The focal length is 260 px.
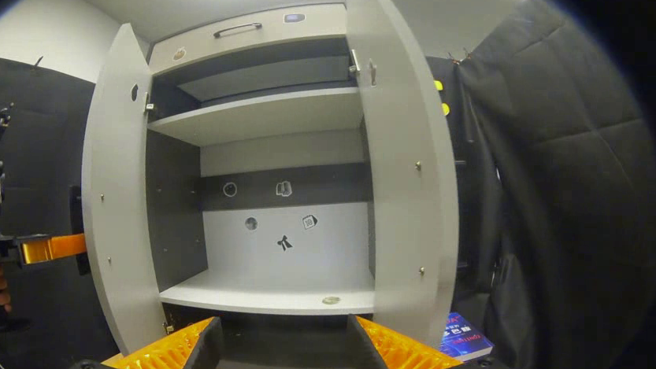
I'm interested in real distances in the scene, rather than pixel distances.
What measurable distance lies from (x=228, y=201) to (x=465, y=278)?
1019mm

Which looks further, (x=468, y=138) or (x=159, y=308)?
(x=468, y=138)

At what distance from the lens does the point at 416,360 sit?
3.15 inches

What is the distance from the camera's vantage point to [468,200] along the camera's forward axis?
3.170 feet

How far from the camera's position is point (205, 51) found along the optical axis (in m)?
0.48

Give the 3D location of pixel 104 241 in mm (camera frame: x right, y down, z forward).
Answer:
(-364, 96, 285)

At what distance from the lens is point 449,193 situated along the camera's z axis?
15.8 centimetres

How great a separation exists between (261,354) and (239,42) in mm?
830

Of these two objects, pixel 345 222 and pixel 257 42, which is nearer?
pixel 257 42

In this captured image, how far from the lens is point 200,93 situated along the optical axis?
0.67 m

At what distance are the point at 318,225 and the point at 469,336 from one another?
22.75 inches

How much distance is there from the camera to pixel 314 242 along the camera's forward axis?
28.24 inches

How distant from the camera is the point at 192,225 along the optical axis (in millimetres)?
660

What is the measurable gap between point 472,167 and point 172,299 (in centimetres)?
116.5

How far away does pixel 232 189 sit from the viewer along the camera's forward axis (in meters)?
0.74

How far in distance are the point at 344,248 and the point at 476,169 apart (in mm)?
701

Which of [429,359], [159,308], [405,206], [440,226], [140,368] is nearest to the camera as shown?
[140,368]

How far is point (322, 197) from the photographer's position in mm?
729

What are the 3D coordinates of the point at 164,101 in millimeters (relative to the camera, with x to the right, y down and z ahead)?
(-419, -273, 540)

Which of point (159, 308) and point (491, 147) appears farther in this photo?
point (491, 147)

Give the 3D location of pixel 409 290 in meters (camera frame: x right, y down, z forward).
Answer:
(0.083, 0.111, 0.215)

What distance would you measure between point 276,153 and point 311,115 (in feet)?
0.68

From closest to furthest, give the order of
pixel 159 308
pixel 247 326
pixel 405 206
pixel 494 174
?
1. pixel 405 206
2. pixel 159 308
3. pixel 247 326
4. pixel 494 174
